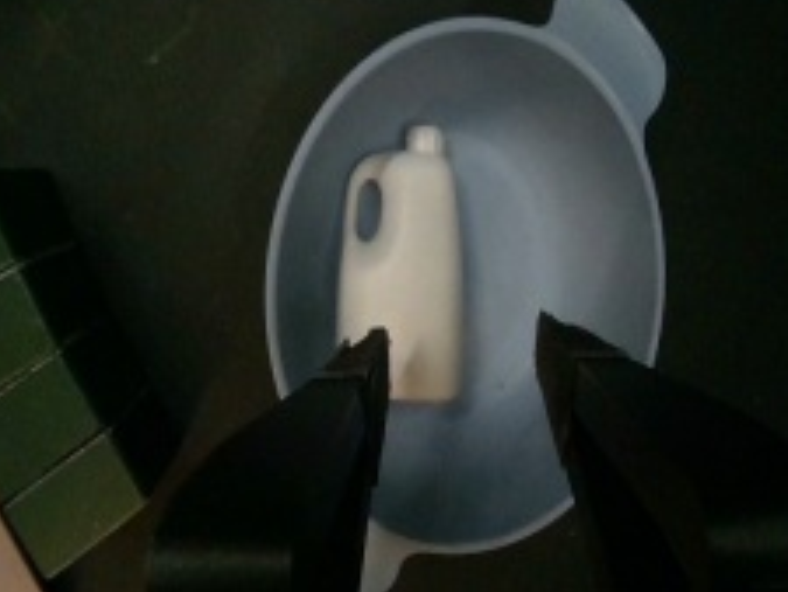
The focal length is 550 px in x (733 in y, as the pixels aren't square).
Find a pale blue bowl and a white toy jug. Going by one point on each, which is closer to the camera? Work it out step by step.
Pale blue bowl: at (474, 222), depth ≈ 20.6 cm
White toy jug: at (408, 257), depth ≈ 18.0 cm
Depths: 18.0 < 20.6
Closer: white toy jug
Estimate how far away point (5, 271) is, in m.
0.159
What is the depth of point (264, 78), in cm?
20.0
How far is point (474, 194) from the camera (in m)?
0.204
